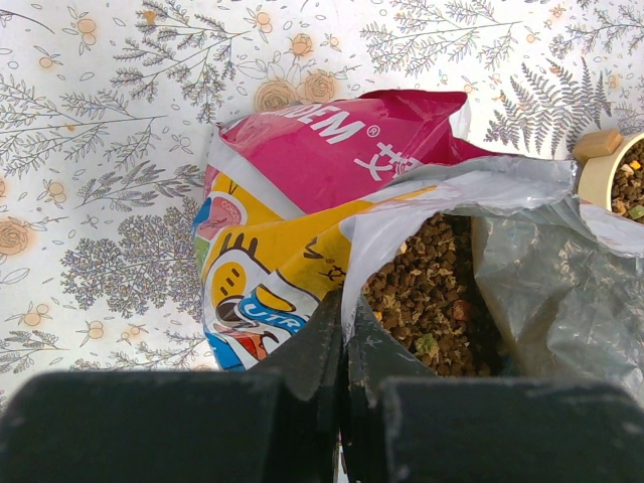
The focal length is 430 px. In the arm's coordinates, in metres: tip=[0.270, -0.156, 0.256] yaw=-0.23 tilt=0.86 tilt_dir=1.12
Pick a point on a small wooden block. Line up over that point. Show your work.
Small wooden block: at (599, 143)
Going straight down, the gripper lands at: (278, 255)
Gap right in the image ≈ 0.304 m
Gap up in the image ≈ 0.109 m
Image right, in the arm's axes = (cos(yaw), sin(yaw)) = (cos(-0.23), sin(-0.23)) = (0.974, -0.228)
Image up, in the arm's axes = (-sin(yaw), cos(yaw)) = (0.228, 0.974)
Move = gap right · image right + gap up · image up = 0.304 · (0.974, -0.228) + 0.109 · (0.228, 0.974) = (0.321, 0.037) m
Goal = tip + move = (0.270, -0.156) + (0.321, 0.037) = (0.591, -0.119) m
Distance to move = √(0.321² + 0.037²) = 0.323 m
Lined up before moving (within 0.02 m)? 0.323 ≥ 0.02, so no
